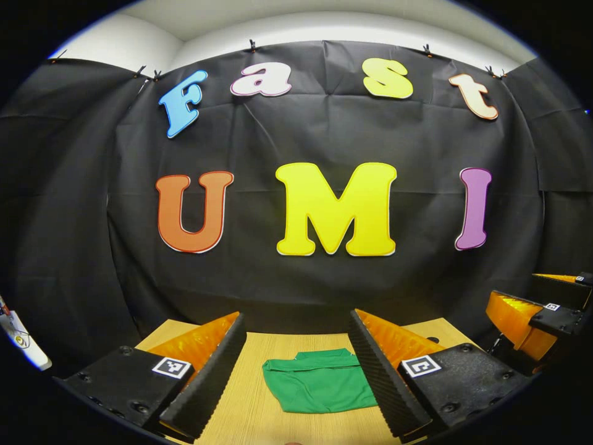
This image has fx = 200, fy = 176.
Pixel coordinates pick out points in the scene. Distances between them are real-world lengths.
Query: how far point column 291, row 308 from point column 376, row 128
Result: About 27.9in, straight-line.
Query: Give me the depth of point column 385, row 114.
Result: Its depth is about 20.6in.
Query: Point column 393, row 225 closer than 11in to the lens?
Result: no
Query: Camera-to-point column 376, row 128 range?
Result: Maybe 21.0in.
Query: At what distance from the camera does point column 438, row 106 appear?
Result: It's about 19.7in away.
